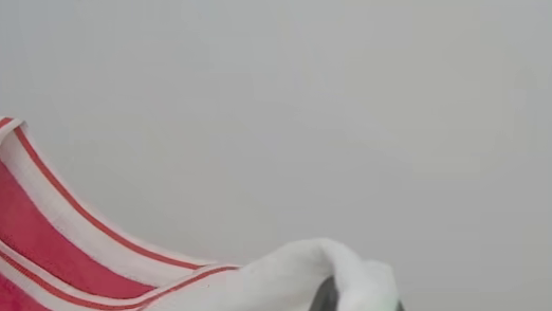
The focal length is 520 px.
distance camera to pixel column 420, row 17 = 43.6cm
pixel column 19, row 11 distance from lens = 61.4cm
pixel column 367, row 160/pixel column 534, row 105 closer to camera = pixel column 534, row 105
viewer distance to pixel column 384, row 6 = 44.5cm
